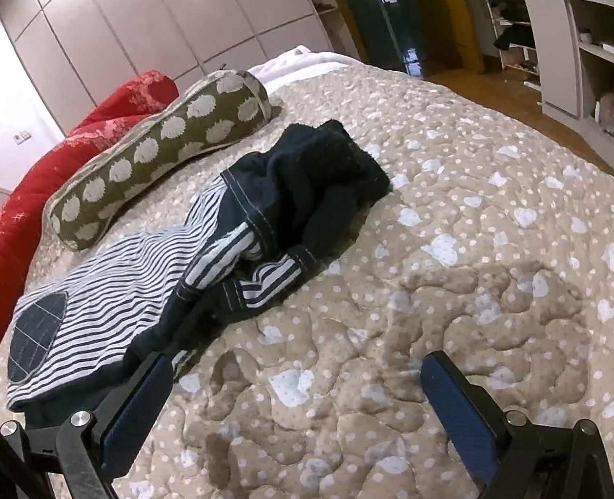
measured depth of point (x=176, y=442) - 106 mm
farther item, point (x=121, y=455) vs the pants near (x=185, y=282) - The pants near (x=185, y=282)
further back: point (x=271, y=37) or point (x=156, y=387) - Point (x=271, y=37)
distance camera to point (x=377, y=259) - 141 mm
point (x=153, y=31) or point (x=265, y=413) in front - Point (x=265, y=413)
